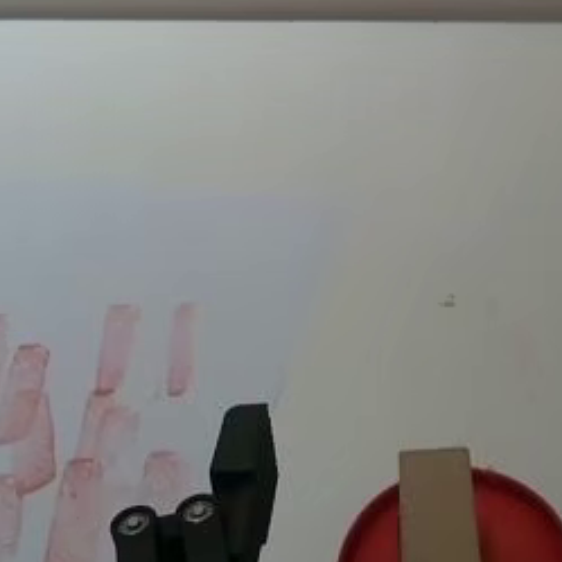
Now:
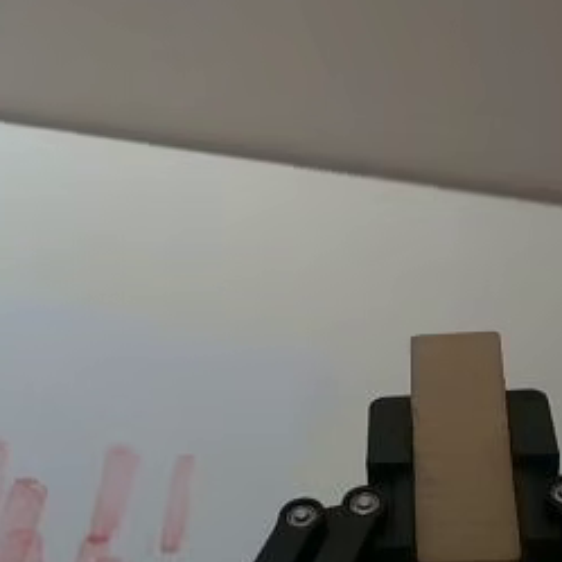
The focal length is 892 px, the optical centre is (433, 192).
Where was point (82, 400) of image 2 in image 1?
[78, 267]
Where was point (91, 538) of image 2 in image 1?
[97, 391]
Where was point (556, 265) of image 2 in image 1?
[556, 80]
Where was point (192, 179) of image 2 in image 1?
[172, 47]
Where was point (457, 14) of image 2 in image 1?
out of view
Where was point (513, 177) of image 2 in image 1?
[504, 0]
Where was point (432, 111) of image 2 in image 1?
out of view
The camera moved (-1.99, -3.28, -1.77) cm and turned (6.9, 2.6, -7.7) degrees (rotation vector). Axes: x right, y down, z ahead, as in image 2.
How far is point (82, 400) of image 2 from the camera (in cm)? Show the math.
Same point in image 1: (78, 267)
Lens distortion: small
With the camera's turn undone = (78, 267) rotated by (-6.9, -2.6, 7.7) degrees = (10, 326)
Parallax in y = 326 − 400 = -74 px
Pixels from centre = 326 − 192 = 134 px
Depth = (focal length × move down − pixels from centre × move ahead) ÷ parallax = (892 × (-3.28) − 134 × (-1.77)) ÷ (-74) = (-2925.76 − (-237.18)) ÷ (-74) = -2688.58 ÷ (-74) = 36.3 cm
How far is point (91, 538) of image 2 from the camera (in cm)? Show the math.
Same point in image 1: (97, 391)
Lens distortion: small
With the camera's turn undone = (97, 391) rotated by (-6.9, -2.6, 7.7) degrees = (6, 459)
Parallax in x = 6 − 91 = -85 px
Pixels from centre = 6 − 433 = -427 px
Depth = (focal length × move right − pixels from centre × move ahead) ÷ parallax = (892 × (-1.99) − (-427) × (-1.77)) ÷ (-85) = (-1775.08 − 755.79) ÷ (-85) = -2530.87 ÷ (-85) = 29.8 cm
